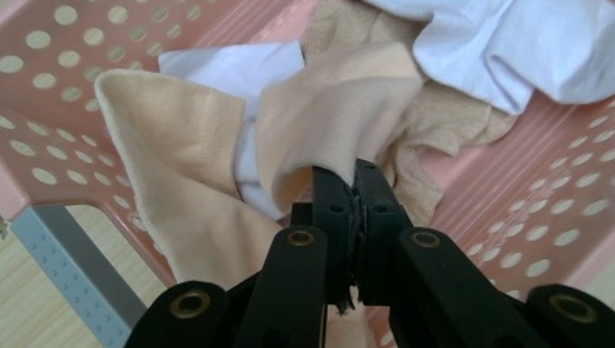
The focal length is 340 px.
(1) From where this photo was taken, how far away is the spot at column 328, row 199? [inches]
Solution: 3.5 in
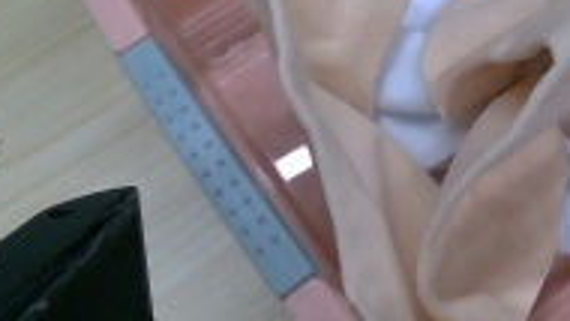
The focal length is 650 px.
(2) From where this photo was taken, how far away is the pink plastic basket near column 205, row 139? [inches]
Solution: 6.7 in
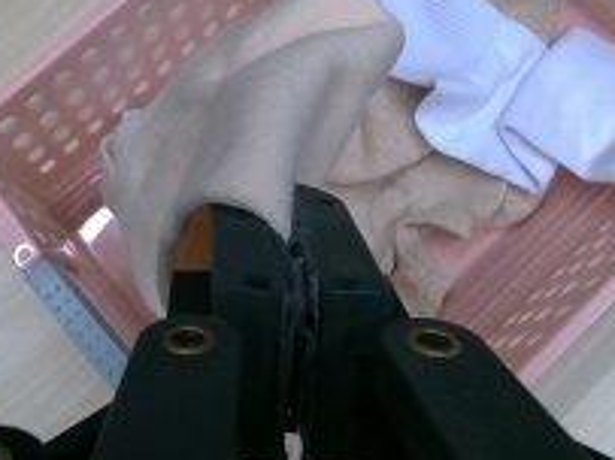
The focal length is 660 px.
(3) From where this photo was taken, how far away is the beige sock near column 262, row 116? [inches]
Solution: 4.8 in
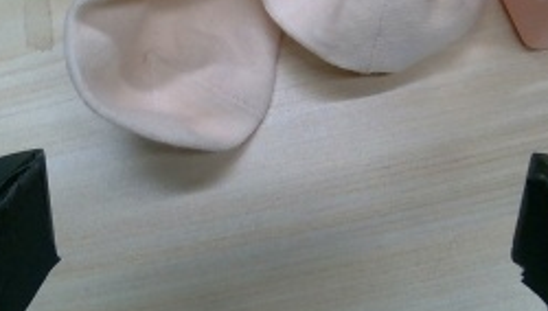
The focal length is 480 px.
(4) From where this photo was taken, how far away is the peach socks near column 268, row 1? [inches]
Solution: 6.0 in
